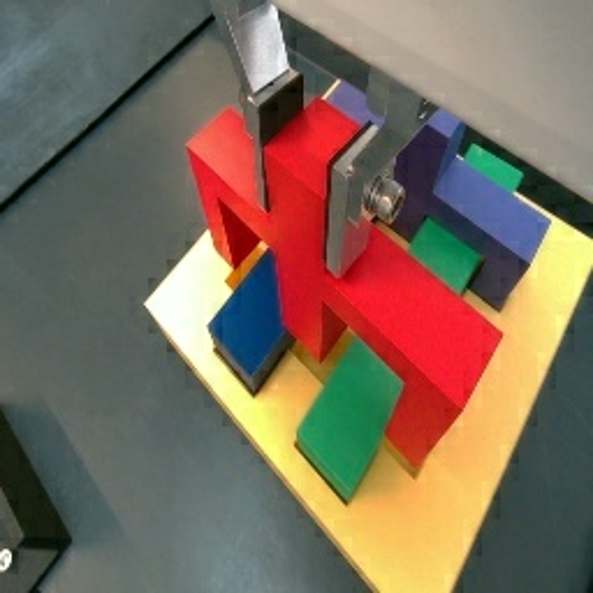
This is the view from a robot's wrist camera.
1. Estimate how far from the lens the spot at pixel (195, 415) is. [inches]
11.1 in
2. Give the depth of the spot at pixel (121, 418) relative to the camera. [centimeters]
28.5 cm
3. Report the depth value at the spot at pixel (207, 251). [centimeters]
27.2 cm
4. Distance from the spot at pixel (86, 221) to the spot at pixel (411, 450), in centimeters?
34.2 cm
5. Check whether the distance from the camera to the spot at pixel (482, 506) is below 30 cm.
yes
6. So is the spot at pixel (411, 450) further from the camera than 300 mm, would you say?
no
